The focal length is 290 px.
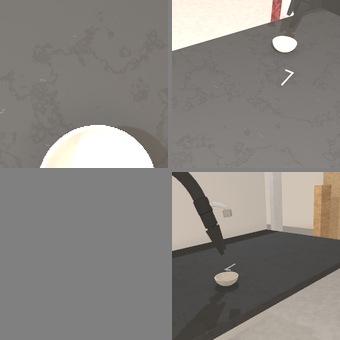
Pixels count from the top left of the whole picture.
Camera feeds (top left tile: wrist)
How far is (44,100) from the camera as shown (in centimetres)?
23.8

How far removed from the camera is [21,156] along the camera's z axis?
0.226m

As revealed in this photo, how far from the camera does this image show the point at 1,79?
239 millimetres

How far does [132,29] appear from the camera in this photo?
25.7 centimetres

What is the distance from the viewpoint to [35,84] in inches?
9.46

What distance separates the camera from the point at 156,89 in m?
0.247

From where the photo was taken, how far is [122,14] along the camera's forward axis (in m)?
0.260

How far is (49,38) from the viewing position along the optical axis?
0.821ft
